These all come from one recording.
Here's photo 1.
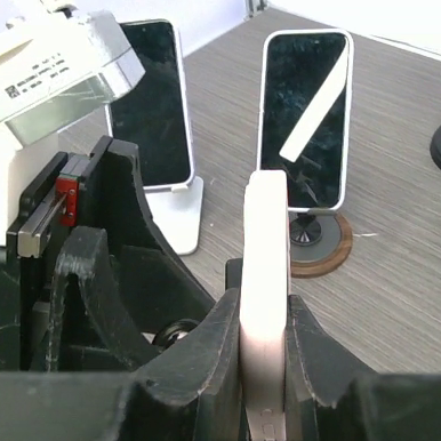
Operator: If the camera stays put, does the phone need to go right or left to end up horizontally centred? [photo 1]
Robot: left
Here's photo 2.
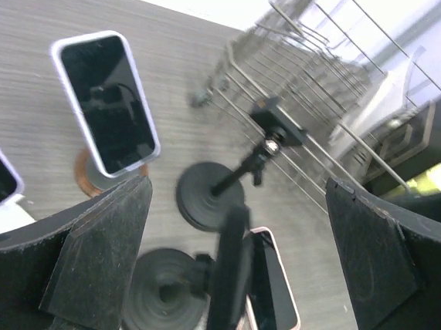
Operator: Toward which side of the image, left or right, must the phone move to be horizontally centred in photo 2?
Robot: right
